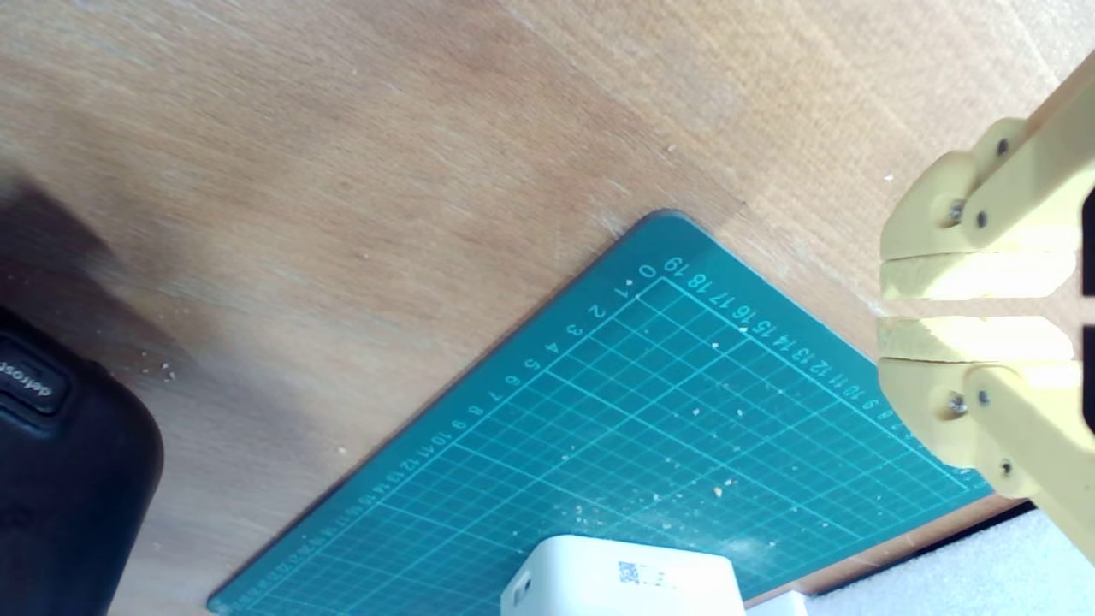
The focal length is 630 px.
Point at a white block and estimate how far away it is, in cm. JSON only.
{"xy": [587, 576], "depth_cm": 37.7}
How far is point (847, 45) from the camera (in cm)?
19.4
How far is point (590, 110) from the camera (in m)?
0.21
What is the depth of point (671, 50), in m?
0.19
